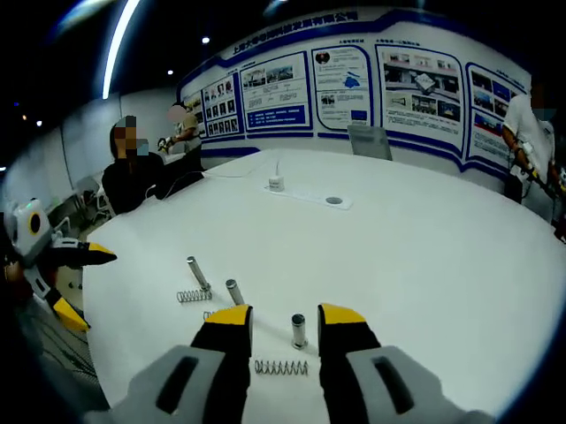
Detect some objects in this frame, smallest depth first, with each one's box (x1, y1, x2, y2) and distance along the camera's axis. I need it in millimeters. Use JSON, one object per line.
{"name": "silver metal pin", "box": [291, 314, 308, 350], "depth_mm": 138}
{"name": "metal spring", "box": [255, 360, 308, 376], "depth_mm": 142}
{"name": "silver metal pin", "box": [226, 279, 245, 305], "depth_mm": 177}
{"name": "silver metal pin", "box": [187, 256, 210, 291], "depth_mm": 211}
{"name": "metal spring", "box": [177, 290, 212, 303], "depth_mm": 228}
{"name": "white power strip", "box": [264, 186, 353, 210], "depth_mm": 450}
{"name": "gray office chair", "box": [348, 125, 393, 161], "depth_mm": 1218}
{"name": "blue white wall poster", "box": [312, 46, 372, 131], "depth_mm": 1553}
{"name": "blue white wall poster", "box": [241, 52, 311, 132], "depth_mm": 2098}
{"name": "blue white wall poster", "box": [203, 75, 241, 137], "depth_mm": 2703}
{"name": "blue white wall poster", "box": [182, 91, 206, 137], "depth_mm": 3110}

